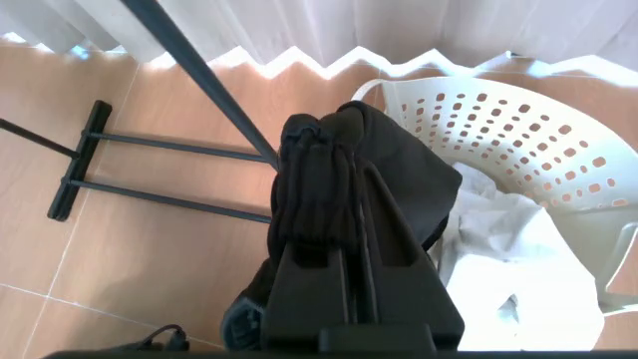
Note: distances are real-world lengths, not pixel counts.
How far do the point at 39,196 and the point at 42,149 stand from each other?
0.579ft

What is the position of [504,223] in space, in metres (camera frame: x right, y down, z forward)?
(0.271, 0.064, 0.469)

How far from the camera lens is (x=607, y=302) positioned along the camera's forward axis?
1.287 feet

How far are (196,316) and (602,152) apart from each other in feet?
2.994

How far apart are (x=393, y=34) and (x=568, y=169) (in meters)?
0.501

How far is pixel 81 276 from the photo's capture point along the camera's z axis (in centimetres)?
92.5

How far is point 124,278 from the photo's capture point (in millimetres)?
899

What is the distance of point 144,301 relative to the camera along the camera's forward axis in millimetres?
868

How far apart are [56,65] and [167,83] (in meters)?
0.517

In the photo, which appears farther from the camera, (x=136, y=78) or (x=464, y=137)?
(x=136, y=78)

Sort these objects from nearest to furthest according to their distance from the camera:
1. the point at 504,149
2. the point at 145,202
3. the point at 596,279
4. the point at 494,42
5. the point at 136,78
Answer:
the point at 596,279 < the point at 504,149 < the point at 494,42 < the point at 145,202 < the point at 136,78

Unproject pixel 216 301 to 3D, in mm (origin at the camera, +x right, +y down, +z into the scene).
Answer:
(-261, 313, 831)

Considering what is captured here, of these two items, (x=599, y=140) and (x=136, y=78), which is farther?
(x=136, y=78)

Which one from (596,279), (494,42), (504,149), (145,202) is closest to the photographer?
(596,279)

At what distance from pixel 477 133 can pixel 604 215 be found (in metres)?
0.257

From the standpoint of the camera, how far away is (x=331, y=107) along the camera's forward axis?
950 mm

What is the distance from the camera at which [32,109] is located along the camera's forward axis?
1.168 m

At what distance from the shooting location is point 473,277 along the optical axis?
39.9 centimetres

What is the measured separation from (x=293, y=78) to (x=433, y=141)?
0.493 meters

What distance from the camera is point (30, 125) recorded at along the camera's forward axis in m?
1.143

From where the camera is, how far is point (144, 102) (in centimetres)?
108.3

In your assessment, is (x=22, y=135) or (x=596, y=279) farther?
(x=22, y=135)

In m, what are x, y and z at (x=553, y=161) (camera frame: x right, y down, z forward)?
(0.433, -0.035, 0.592)
